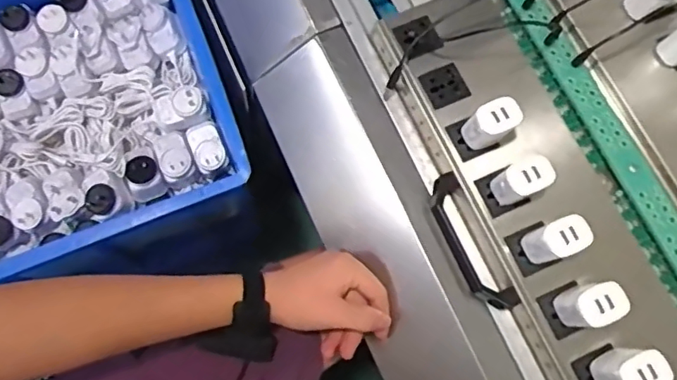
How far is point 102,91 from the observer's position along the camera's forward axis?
727mm

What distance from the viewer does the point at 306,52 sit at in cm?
61.4

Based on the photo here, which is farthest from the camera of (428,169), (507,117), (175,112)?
(175,112)

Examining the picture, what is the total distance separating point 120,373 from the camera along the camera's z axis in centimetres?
54.4

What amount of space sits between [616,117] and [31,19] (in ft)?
2.42

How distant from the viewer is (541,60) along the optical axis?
59.5 centimetres

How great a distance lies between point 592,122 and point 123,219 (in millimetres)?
506

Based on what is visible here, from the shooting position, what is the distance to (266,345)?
0.57 metres

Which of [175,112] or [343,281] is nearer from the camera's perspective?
[343,281]

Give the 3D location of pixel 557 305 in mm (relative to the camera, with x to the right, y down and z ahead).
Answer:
(195, 102, 520)

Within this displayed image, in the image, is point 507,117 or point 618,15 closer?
point 507,117

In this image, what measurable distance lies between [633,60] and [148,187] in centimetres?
59.4

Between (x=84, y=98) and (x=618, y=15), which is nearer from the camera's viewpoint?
(x=618, y=15)

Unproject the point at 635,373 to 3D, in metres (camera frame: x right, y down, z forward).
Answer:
(0.234, 0.144, 0.467)

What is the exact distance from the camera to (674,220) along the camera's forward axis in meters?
0.55

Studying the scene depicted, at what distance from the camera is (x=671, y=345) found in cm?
54.9

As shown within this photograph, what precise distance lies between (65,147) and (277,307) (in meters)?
0.41

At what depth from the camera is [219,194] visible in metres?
0.62

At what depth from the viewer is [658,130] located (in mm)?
643

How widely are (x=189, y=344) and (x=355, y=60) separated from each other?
0.34 meters

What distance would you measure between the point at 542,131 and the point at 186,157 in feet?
1.39

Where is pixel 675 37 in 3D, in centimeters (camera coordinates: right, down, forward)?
(34.0, -15.6, 57.7)

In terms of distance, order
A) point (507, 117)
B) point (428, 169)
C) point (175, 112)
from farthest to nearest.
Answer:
point (175, 112)
point (428, 169)
point (507, 117)
